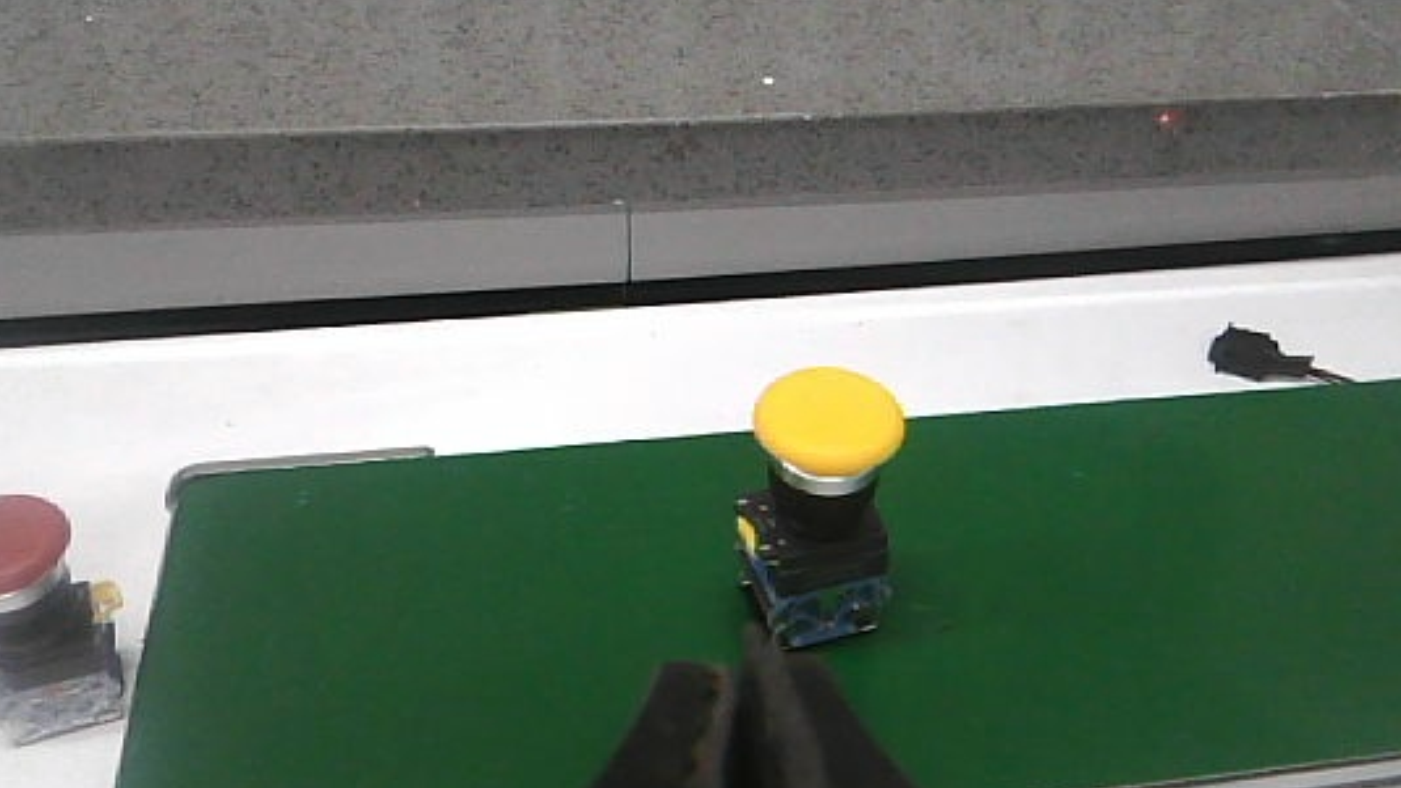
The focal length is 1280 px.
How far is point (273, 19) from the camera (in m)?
0.582
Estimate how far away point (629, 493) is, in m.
0.404
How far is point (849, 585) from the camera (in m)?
0.346
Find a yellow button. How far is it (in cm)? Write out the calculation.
Location: (828, 422)
Endpoints: (755, 422), (904, 422)
Size in the image = 904 - 755 = 149 px
Real size ≈ 3.7 cm
Distance from the camera = focal length × real size / size in the image = 1280 × 3.7 / 149 = 31.8 cm
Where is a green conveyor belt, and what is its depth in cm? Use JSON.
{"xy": [404, 653], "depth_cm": 35.3}
